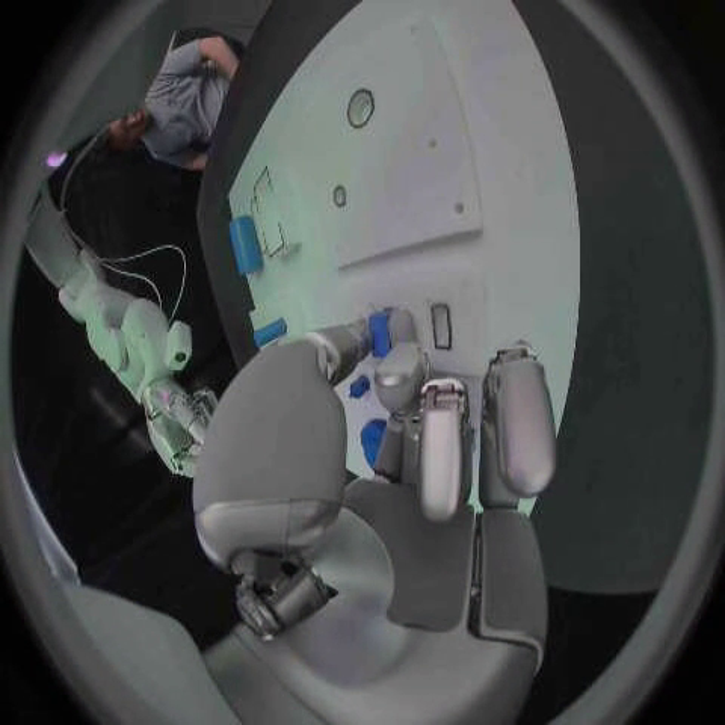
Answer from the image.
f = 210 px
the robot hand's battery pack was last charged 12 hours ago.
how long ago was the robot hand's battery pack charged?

12 hours ago

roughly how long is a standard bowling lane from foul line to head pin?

about 18 metres (60 feet)

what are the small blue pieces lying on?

a white tabletop

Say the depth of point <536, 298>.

roughly 8.2 cm

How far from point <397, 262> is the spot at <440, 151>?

roughly 6.1 cm

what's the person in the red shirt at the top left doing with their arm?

the person's shirt isn't red, it's a greyish blue.

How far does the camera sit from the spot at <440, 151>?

roughly 8.1 cm

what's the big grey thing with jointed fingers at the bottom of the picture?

a robot hand

